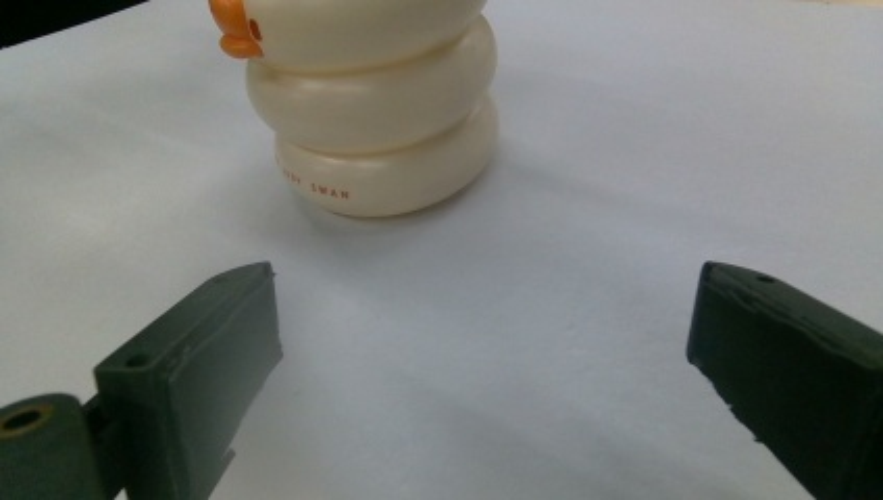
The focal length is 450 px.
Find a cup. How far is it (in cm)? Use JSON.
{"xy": [377, 115], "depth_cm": 15.4}
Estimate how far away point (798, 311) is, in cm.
6.4
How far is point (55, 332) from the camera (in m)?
0.170
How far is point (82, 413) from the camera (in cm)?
5.5
